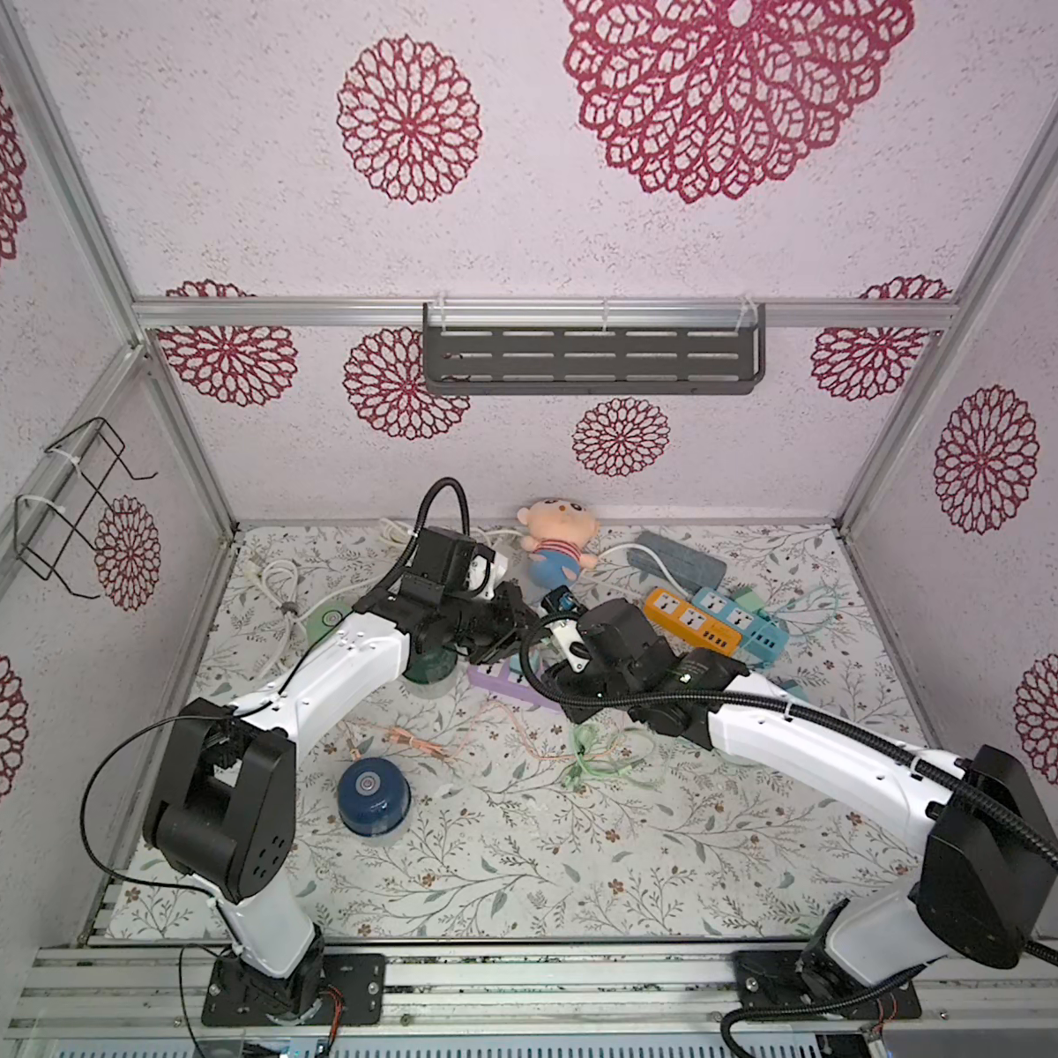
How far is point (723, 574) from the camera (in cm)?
114.4
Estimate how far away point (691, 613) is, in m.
1.073
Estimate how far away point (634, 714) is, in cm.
61.5
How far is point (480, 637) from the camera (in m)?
0.762
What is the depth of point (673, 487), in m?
1.232
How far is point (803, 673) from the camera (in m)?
1.034
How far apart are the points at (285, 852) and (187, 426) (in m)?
0.824
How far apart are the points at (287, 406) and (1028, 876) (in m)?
1.077
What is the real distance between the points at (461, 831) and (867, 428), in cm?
94.4
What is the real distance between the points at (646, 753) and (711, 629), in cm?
23.9
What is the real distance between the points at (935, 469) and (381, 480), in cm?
93.0
